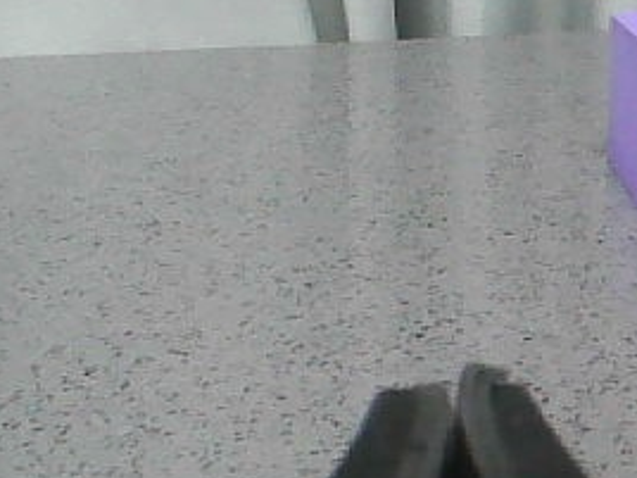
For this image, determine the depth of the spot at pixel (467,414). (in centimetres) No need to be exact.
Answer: 11
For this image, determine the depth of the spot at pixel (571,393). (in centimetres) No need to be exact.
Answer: 30
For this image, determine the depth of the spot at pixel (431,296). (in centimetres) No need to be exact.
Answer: 35
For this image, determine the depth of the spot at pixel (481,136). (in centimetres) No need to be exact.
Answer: 49
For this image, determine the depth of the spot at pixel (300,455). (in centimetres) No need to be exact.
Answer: 28
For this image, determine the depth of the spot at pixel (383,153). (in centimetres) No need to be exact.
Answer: 48
